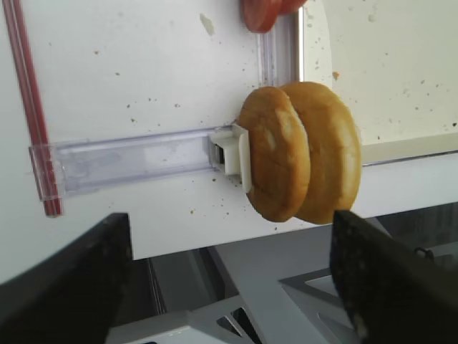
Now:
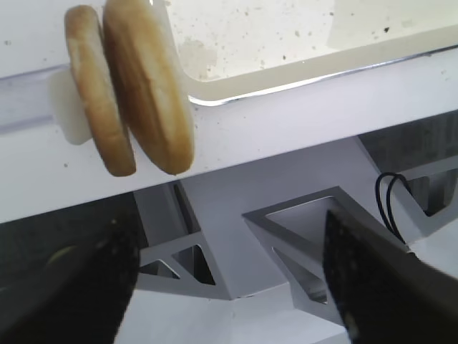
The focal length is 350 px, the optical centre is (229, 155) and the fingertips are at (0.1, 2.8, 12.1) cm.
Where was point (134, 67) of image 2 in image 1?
[317, 136]
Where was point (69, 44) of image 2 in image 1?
[276, 114]
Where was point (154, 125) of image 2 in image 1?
[324, 181]
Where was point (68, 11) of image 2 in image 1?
[265, 90]
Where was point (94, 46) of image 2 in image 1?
[297, 118]
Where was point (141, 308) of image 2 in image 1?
out of view
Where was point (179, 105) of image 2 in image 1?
[359, 168]
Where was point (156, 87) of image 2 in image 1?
[347, 152]
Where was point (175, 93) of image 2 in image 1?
[359, 159]
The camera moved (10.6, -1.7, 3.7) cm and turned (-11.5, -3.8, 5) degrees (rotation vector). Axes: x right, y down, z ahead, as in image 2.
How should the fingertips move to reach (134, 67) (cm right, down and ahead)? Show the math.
Same point in image 1: (317, 136)
Lens distortion: small
With the camera's turn undone = (317, 136) rotated by (11.5, 3.8, -5) degrees = (340, 54)
Parallax in x = 340 - 134 = 206 px
Pixels from centre = 340 - 229 = 111 px
Depth = (focal length × move right - pixels from centre × move ahead) / parallax = (350 × 10.6 - 111 × 3.7) / 206 = (3710 - 410.7) / 206 = 3299.3 / 206 = 16.0 cm
Right of the camera = (x - centre x) × depth / focal length = (134 - 229) × 16.0 / 350 = -4.3 cm
Down from the camera = (y - centre y) × depth / focal length = (67 - 155) × 16.0 / 350 = -4.0 cm
Offset = (right, down, depth) - fingertips = (-4.3, -4.0, 16.0) - (0.1, 2.8, 12.1) = (-4.4, -6.8, 3.9) cm
Is that point where the fingertips would close? no
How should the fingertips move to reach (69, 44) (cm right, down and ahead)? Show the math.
Same point in image 1: (276, 114)
Lens distortion: small
With the camera's turn undone = (276, 114) rotated by (11.5, 3.8, -5) degrees = (296, 34)
Parallax in x = 296 - 69 = 227 px
Pixels from centre = 296 - 229 = 67 px
Depth = (focal length × move right - pixels from centre × move ahead) / parallax = (350 × 10.6 - 67 × 3.7) / 227 = (3710 - 247.9) / 227 = 3462.1 / 227 = 15.3 cm
Right of the camera = (x - centre x) × depth / focal length = (69 - 229) × 15.3 / 350 = -7.0 cm
Down from the camera = (y - centre y) × depth / focal length = (44 - 155) × 15.3 / 350 = -4.9 cm
Offset = (right, down, depth) - fingertips = (-7.0, -4.9, 15.3) - (0.1, 2.8, 12.1) = (-7.1, -7.7, 3.2) cm
Is that point where the fingertips would close? no
